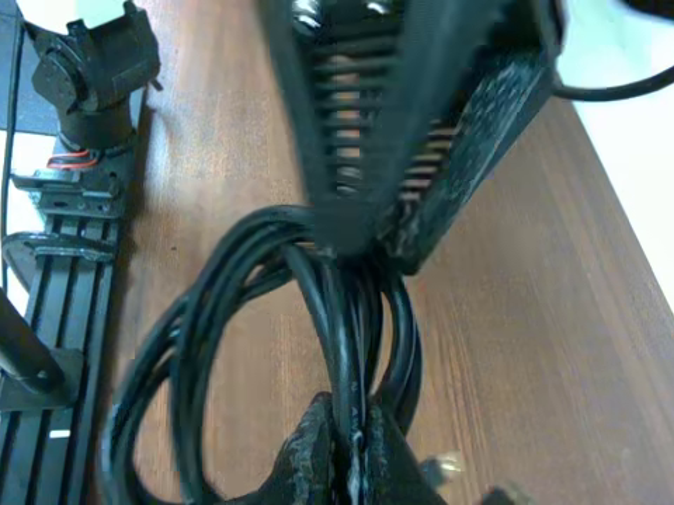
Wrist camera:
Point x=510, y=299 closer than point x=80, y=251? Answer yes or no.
no
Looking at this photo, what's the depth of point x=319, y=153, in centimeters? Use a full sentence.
Point x=319, y=153 appears at a camera distance of 11.6 centimeters.
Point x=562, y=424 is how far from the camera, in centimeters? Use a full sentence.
The depth of point x=562, y=424 is 50.0 centimeters.
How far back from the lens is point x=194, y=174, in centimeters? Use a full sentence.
Point x=194, y=174 has a depth from the camera of 51.6 centimeters.
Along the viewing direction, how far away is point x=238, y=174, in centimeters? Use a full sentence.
The camera depth at point x=238, y=174 is 53.3 centimeters.
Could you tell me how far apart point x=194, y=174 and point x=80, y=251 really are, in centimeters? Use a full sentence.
Point x=194, y=174 and point x=80, y=251 are 15.2 centimeters apart.
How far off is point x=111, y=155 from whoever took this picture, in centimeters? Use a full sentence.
The z-distance from the camera to point x=111, y=155 is 45.8 centimeters.
